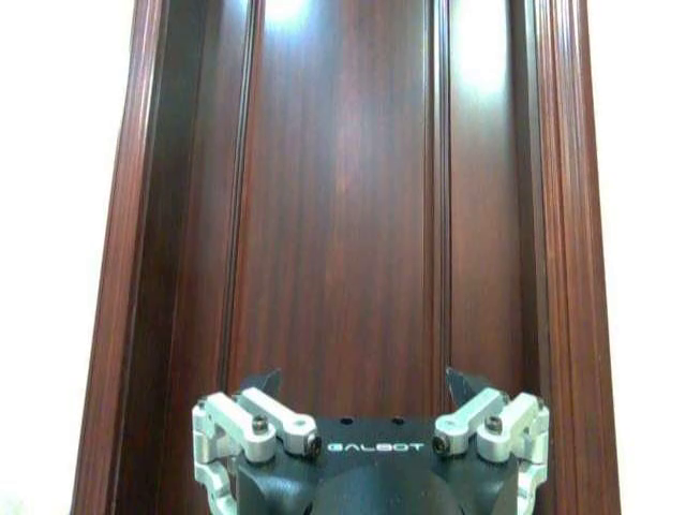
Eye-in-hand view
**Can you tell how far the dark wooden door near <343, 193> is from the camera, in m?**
0.661m

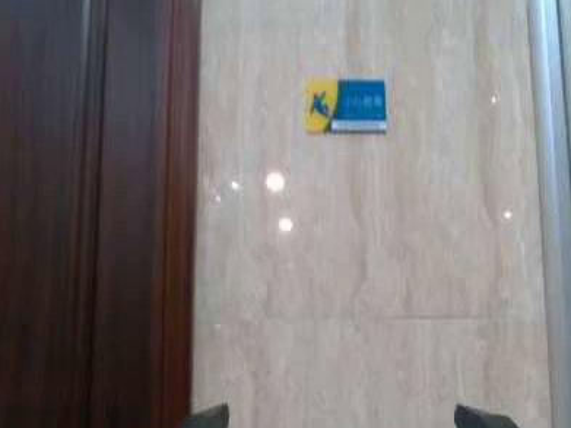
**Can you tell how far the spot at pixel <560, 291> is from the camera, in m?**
0.628m

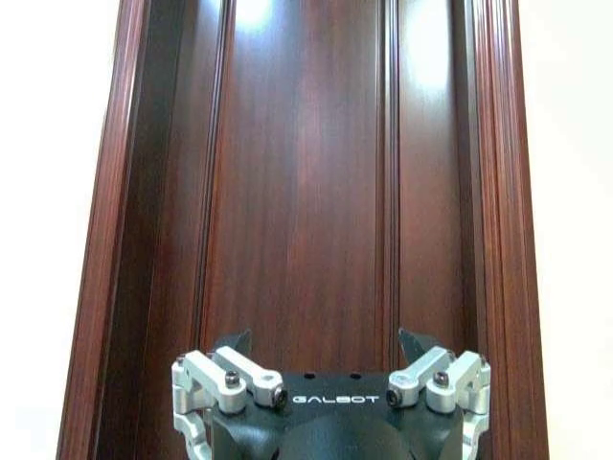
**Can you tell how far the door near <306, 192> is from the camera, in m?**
0.657m

